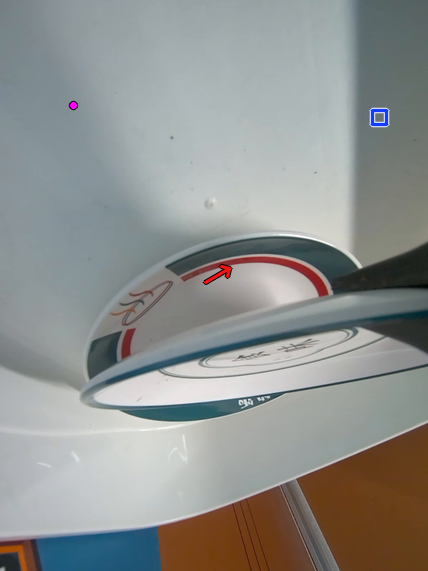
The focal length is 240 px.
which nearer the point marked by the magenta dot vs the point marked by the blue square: the point marked by the magenta dot
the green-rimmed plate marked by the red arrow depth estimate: 0.13 m
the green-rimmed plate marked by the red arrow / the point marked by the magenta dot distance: 0.09 m
